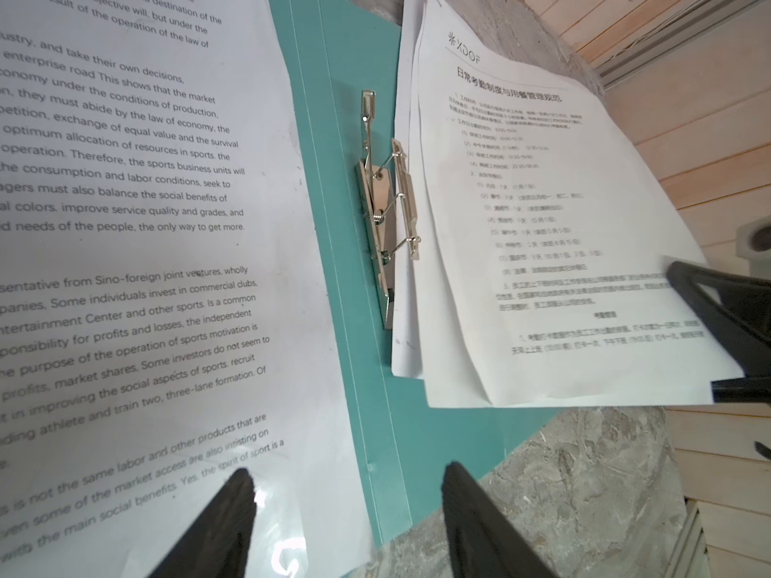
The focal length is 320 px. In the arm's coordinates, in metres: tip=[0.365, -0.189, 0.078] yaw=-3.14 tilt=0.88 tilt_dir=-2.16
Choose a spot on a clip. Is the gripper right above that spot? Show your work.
Clip: pixel (378, 193)
Going straight down, the gripper lands at: (264, 448)
Offset right in the image ≈ 0.060 m
Offset up in the image ≈ 0.132 m
Image right, in the arm's axes = (cos(yaw), sin(yaw)) = (cos(-3.14), sin(-3.14)) = (-1.000, -0.002)
Image up, in the arm's axes = (-sin(yaw), cos(yaw)) = (0.002, -1.000)
Move = offset right × image right + offset up × image up = 0.060 × (-1.000, -0.002) + 0.132 × (0.002, -1.000) = (-0.060, -0.132) m
New position = tip + move = (0.365, -0.189) + (-0.060, -0.132) = (0.305, -0.321) m
Length of the move = √((-0.060)² + (-0.132)²) = 0.145 m
Lined up (within 0.02 m)? 0.145 ≥ 0.02, so no
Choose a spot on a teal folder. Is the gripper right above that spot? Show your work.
Teal folder: pixel (339, 45)
Going straight down, the gripper lands at: (264, 448)
Offset right in the image ≈ 0.032 m
Offset up in the image ≈ 0.222 m
Image right, in the arm's axes = (cos(yaw), sin(yaw)) = (cos(-3.14), sin(-3.14)) = (-1.000, -0.002)
Image up, in the arm's axes = (-sin(yaw), cos(yaw)) = (0.002, -1.000)
Move = offset right × image right + offset up × image up = 0.032 × (-1.000, -0.002) + 0.222 × (0.002, -1.000) = (-0.032, -0.222) m
New position = tip + move = (0.365, -0.189) + (-0.032, -0.222) = (0.333, -0.411) m
Length of the move = √((-0.032)² + (-0.222)²) = 0.224 m
Lined up (within 0.02 m)? 0.224 ≥ 0.02, so no
